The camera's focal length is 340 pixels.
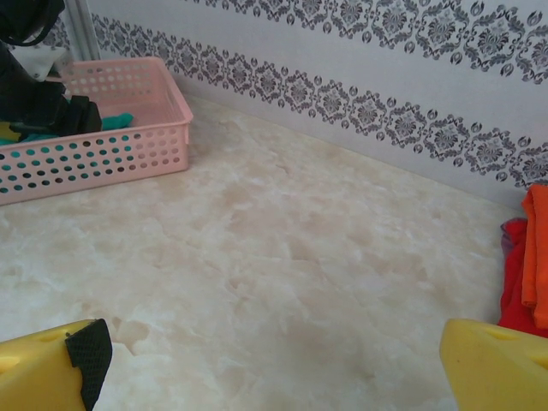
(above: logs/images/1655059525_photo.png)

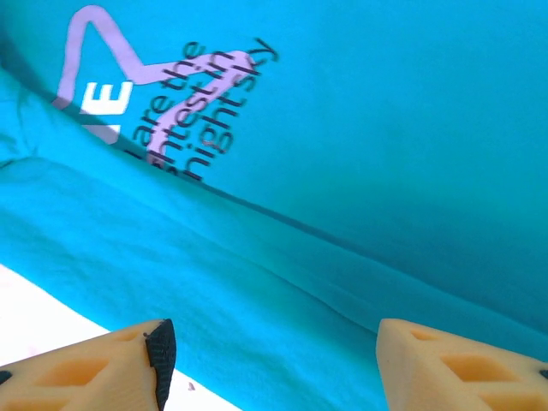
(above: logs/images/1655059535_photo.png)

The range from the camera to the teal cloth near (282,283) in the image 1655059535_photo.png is seven inches.
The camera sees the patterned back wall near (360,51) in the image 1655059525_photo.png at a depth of nineteen inches.
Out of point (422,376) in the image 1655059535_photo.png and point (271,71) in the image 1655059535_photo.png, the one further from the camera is point (271,71) in the image 1655059535_photo.png.
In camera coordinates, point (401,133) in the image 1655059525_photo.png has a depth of twenty inches.
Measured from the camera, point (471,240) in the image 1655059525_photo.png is seventeen inches away.
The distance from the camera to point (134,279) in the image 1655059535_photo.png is seven inches.
